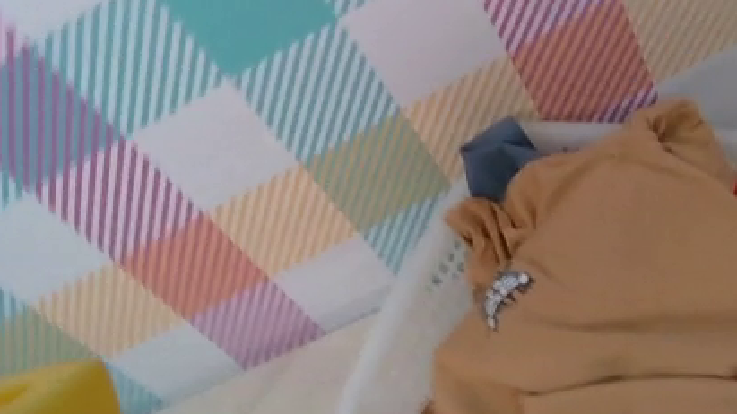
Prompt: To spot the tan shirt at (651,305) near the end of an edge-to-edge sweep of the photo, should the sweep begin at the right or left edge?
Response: Left.

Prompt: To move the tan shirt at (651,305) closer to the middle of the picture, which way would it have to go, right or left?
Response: Left.

